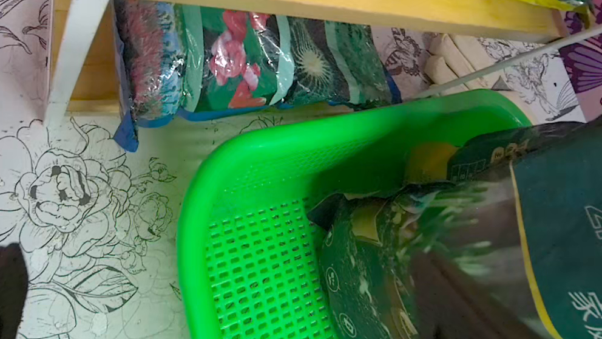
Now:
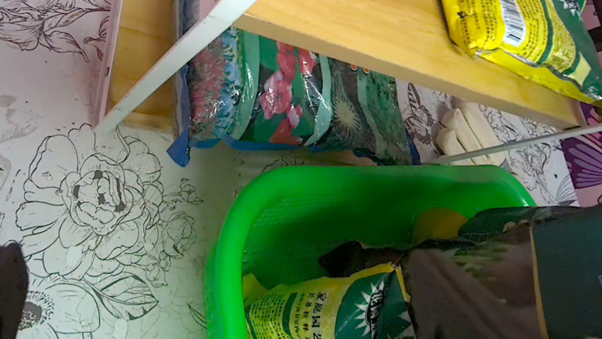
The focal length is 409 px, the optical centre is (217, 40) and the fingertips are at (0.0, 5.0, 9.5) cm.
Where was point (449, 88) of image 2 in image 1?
[401, 22]
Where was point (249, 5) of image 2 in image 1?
out of view
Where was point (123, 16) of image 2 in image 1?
out of view
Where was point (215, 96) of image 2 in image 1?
[156, 71]
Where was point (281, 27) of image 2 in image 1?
out of view
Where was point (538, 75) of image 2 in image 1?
out of view
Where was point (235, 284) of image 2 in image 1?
[198, 264]
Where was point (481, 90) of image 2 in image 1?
[441, 17]
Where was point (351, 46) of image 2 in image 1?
out of view
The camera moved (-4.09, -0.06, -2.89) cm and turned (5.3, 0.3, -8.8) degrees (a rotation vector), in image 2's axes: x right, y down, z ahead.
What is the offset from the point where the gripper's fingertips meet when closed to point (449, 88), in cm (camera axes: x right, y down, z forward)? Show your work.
Match in image 1: (401, 22)
Lens distortion: small
With the camera's turn undone = (401, 22) rotated by (-5.3, -0.3, 8.8) degrees = (397, 88)
Disparity in x = 397 - 449 = -52 px
Pixels from centre = 397 - 217 = 180 px
Depth = (focal length * move right - pixels from centre * move ahead) / disparity = (409 * (-4.09) - 180 * (-2.89)) / (-52) = (-1672.81 - (-520.2)) / (-52) = -1152.61 / (-52) = 22.2 cm
Right of the camera ~ 12.6 cm
Down from the camera ~ 2.4 cm
From the fingertips = (right, down, depth) - fingertips = (12.6, 2.4, 22.2) - (0.0, 5.0, 9.5) = (12.6, -2.6, 12.7) cm
If I closed now, would that point be between the fingertips? no
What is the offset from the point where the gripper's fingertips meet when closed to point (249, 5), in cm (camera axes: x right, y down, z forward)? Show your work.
Match in image 1: out of view, so can't triangulate
Estimated depth ~ 15.5 cm
Right of the camera = (x - centre x) * depth / focal length = (249 - 217) * 15.5 / 409 = 1.2 cm
Down from the camera = (y - centre y) * depth / focal length = (5 - 40) * 15.5 / 409 = -1.3 cm
From the fingertips = (right, down, depth) - fingertips = (1.2, -1.3, 15.5) - (0.0, 5.0, 9.5) = (1.2, -6.3, 6.0) cm
If I closed now, would that point be between the fingertips? no
